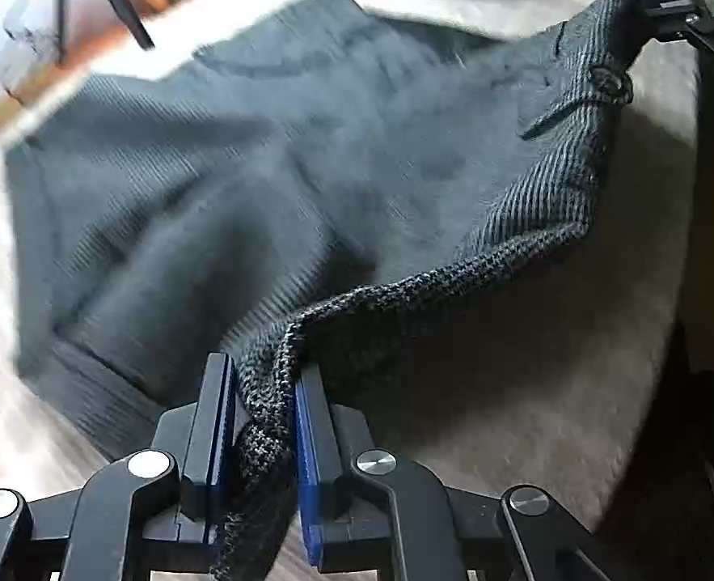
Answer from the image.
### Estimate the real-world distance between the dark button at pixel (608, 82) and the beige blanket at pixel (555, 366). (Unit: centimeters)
13.7

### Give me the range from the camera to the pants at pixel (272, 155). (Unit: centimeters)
27.3

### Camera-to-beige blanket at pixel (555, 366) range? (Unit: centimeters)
23.1

